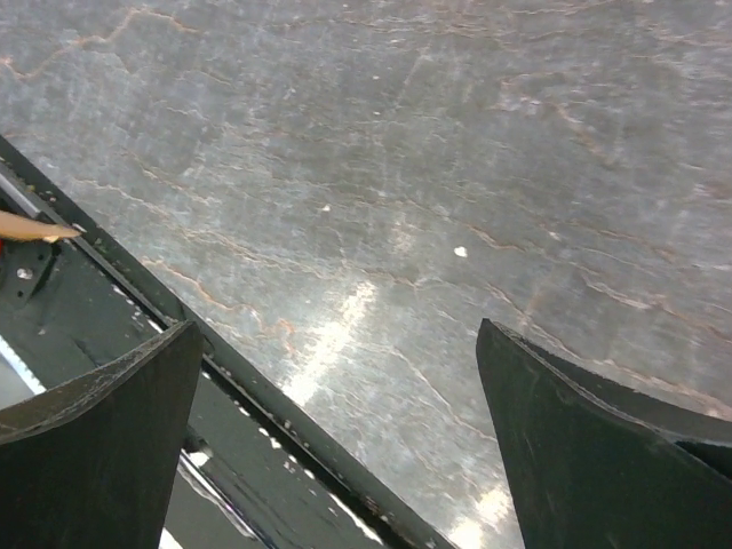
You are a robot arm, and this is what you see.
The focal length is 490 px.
- the spot at x=114, y=269 distance from viewpoint (inches): 16
- depth offset the spot at x=519, y=296 relative to the spot at x=121, y=450 (inches): 8
- the spot at x=403, y=219 depth value (inches): 13
- deeper of the spot at x=252, y=161 and the spot at x=9, y=450: spot at x=252, y=161
- straight-line distance the spot at x=403, y=219 to the spot at x=114, y=269 (inches): 10
- depth reading for the spot at x=132, y=459 (inches): 4
